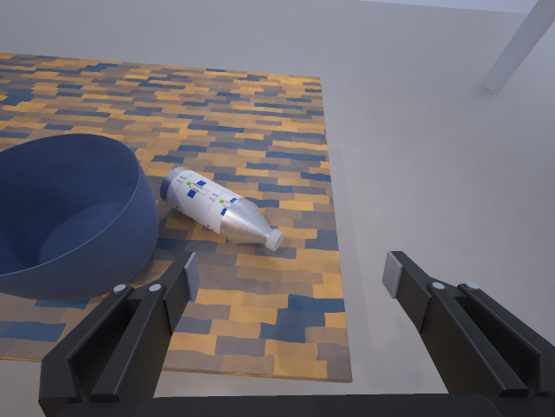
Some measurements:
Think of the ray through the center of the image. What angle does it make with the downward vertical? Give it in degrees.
37
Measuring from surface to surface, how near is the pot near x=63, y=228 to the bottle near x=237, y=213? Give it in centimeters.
1.2
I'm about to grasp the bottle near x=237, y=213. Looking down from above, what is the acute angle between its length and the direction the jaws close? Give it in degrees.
32
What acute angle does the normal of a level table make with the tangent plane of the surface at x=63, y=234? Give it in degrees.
90
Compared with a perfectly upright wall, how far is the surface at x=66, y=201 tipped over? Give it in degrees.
16
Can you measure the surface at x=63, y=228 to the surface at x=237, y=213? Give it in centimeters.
28.5
